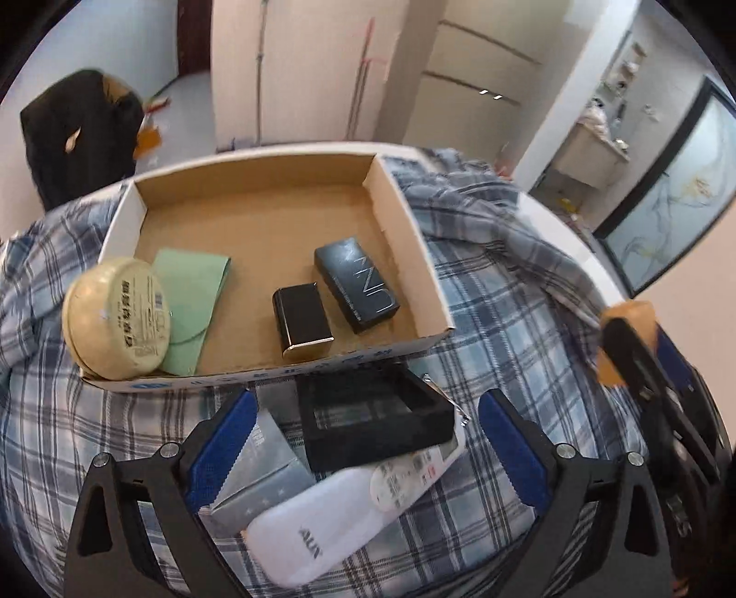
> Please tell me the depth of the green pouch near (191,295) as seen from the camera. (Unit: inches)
6.9
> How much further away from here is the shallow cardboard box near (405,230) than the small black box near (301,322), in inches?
2.0
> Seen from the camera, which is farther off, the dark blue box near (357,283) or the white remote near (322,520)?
dark blue box
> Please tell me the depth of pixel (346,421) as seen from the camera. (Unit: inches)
6.6
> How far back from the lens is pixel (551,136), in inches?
44.5
